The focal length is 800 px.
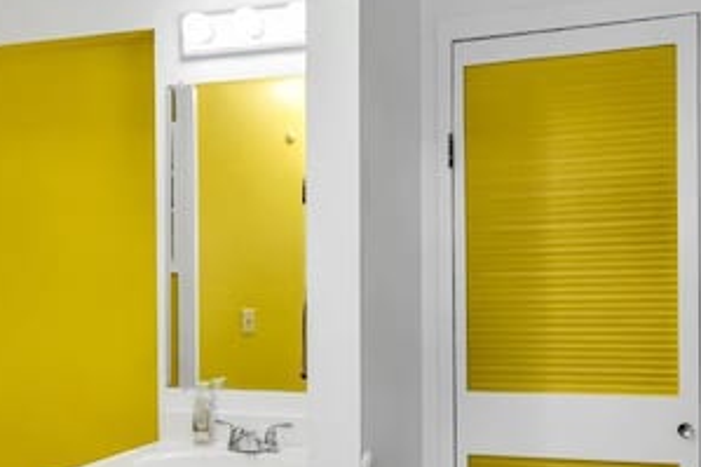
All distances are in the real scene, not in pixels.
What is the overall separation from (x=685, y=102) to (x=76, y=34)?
197cm

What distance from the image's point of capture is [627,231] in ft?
7.52

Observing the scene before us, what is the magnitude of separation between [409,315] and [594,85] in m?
0.85

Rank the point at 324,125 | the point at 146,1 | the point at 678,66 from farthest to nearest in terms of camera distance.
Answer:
the point at 146,1, the point at 678,66, the point at 324,125

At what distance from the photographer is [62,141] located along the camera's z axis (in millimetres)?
2947

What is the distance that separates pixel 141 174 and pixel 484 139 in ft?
3.93

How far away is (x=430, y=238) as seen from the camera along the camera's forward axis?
2460 mm

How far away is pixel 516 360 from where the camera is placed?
2.35 m

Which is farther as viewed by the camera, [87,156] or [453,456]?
[87,156]

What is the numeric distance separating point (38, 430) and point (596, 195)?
2108mm

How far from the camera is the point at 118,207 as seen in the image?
9.36 feet

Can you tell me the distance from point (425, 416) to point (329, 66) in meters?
1.15

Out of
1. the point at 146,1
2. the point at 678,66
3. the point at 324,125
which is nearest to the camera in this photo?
the point at 324,125

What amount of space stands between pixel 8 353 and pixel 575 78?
2.20 meters

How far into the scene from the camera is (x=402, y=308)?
2198 millimetres

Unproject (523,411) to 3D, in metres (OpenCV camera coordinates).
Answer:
(0.52, 0.53, 2.33)

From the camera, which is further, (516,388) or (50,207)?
(50,207)

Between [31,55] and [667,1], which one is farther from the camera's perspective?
[31,55]

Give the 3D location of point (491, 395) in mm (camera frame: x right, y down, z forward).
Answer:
(426, 493, 2365)

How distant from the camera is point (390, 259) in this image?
206 cm

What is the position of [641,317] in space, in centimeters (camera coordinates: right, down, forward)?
(84, 25, 227)

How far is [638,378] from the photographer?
2.25 meters

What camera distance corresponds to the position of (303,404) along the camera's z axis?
2.46 metres
